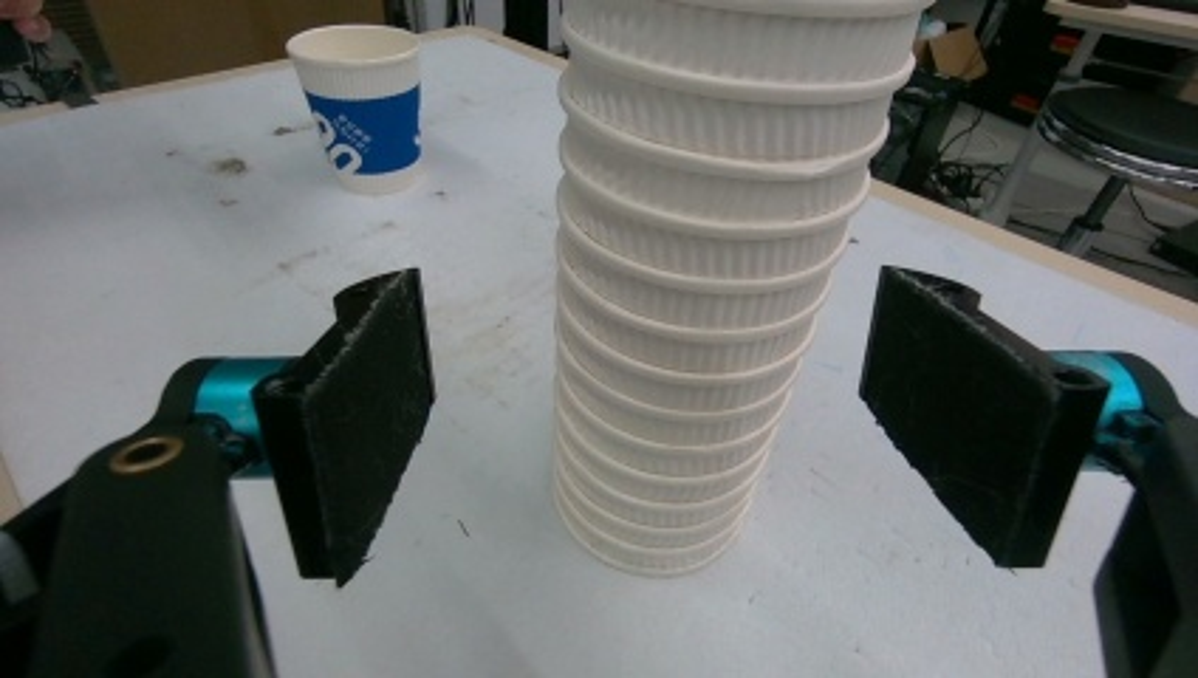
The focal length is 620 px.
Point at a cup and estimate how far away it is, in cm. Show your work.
Position in the image: (354, 63)
Endpoints: (312, 110), (416, 110)
Size in pixels = 416 - 312 = 104 px
Physical size ≈ 6.3 cm
Distance from the camera = focal length * physical size / size in pixels = 620 * 6.3 / 104 = 37.6 cm
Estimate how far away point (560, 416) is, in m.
0.206
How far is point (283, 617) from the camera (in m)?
0.206
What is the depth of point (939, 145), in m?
1.770
